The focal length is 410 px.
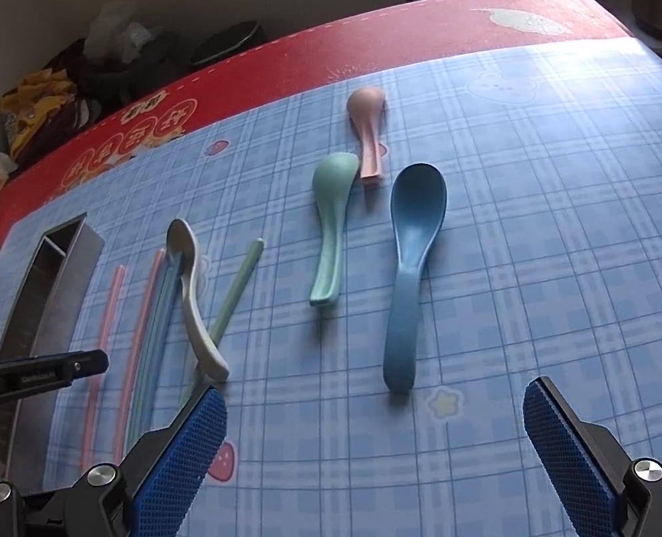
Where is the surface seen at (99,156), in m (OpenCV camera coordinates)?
(-0.366, -0.176, 0.554)

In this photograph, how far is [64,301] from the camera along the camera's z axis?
0.329 m

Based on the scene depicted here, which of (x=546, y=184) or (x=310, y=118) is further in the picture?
(x=310, y=118)

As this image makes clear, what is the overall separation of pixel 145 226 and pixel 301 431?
271 mm

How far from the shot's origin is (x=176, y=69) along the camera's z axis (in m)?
1.212

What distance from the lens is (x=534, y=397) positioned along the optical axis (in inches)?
3.90

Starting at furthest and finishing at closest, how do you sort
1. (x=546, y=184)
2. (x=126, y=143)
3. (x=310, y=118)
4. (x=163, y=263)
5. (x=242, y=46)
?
(x=242, y=46) > (x=126, y=143) > (x=310, y=118) > (x=163, y=263) > (x=546, y=184)

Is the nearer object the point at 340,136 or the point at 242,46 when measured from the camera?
the point at 340,136

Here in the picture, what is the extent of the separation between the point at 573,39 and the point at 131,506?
19.51 inches

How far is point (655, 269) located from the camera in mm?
184

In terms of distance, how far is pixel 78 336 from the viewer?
0.328 metres

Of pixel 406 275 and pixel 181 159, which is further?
pixel 181 159

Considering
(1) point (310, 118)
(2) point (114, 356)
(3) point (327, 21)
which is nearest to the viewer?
(2) point (114, 356)

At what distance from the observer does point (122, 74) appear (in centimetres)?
97.1

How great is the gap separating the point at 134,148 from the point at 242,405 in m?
0.430

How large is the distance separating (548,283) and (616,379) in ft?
0.220

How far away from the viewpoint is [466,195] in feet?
0.858

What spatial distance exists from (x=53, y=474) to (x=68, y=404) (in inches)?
2.51

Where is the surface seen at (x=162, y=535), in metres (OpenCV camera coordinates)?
(-0.039, 0.059, 0.072)

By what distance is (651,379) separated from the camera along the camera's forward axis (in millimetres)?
154

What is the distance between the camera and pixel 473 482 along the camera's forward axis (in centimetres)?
16.5

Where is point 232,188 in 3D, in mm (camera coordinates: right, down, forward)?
(-89, -72, 357)

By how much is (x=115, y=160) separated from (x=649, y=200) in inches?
24.03
